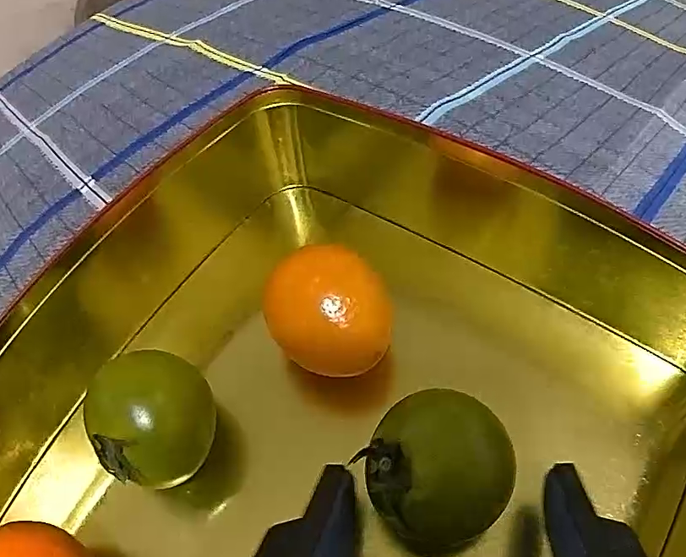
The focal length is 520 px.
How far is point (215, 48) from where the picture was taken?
30.0 cm
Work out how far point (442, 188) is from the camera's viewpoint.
15.8 cm
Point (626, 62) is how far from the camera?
26.6 cm
